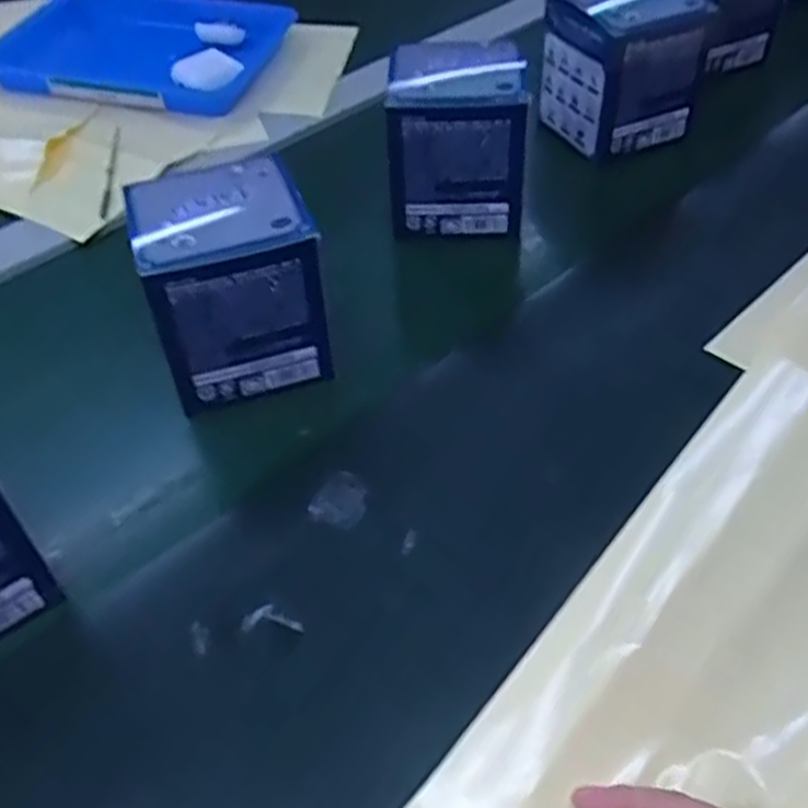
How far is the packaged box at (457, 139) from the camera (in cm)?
50.0
